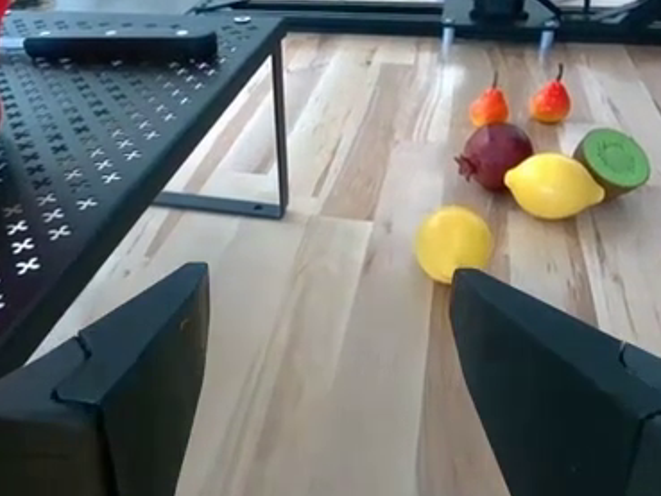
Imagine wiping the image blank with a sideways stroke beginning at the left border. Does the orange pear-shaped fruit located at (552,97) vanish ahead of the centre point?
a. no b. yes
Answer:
a
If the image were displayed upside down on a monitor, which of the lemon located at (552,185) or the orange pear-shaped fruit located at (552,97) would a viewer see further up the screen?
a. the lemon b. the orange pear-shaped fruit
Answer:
a
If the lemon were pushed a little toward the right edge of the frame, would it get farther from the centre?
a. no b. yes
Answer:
b
